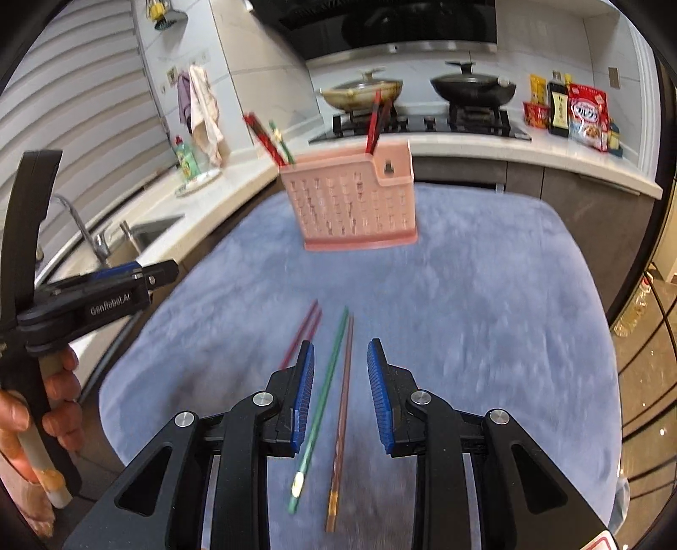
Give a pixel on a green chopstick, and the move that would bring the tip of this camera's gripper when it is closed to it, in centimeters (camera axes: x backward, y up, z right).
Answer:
(326, 389), offset (-12.0, -7.0, -1.5)

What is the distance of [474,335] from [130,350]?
0.524 metres

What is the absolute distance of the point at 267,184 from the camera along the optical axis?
0.725m

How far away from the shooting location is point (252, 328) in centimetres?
33.1

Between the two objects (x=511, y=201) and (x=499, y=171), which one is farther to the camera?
(x=499, y=171)

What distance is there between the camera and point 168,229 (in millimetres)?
585

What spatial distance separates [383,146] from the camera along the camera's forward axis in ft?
1.129

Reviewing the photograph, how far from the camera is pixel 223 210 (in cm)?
58.7

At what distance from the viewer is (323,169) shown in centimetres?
32.6

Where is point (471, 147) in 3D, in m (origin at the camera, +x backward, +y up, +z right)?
(-0.574, 0.369, 0.354)

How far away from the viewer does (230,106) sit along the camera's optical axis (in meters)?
0.716

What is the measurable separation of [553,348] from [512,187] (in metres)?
0.594

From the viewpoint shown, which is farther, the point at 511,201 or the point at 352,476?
the point at 511,201

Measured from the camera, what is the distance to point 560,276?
27.5 cm

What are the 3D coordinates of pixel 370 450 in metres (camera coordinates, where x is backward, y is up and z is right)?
(-0.198, -0.147, 0.027)

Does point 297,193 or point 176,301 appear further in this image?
point 176,301

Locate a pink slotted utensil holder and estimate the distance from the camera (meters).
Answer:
(356, 203), 0.358 meters

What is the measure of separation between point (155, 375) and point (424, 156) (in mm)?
797
